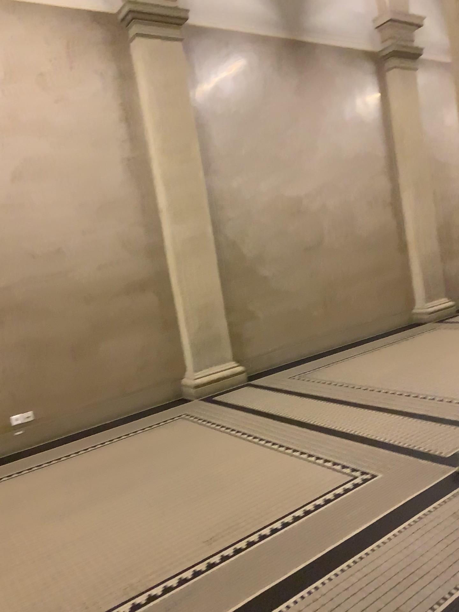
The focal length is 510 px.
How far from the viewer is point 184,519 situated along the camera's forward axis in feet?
9.61

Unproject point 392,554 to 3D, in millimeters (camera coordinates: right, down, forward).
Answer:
(731, 1140, 2273)

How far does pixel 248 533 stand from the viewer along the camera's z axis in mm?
2656

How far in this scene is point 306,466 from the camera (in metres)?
3.42

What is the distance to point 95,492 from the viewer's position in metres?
3.52

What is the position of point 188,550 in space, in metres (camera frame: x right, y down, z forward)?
(-0.20, 1.27, 2.58)

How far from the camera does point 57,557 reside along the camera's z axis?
2.73m

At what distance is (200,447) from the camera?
4090 millimetres

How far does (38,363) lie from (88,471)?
4.64ft

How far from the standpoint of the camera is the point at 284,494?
303cm

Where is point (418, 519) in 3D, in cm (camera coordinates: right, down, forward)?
(94, 108, 251)

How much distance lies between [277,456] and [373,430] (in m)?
0.77

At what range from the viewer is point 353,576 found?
7.17ft

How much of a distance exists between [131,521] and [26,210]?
3.18m

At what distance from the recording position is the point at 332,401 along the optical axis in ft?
15.2
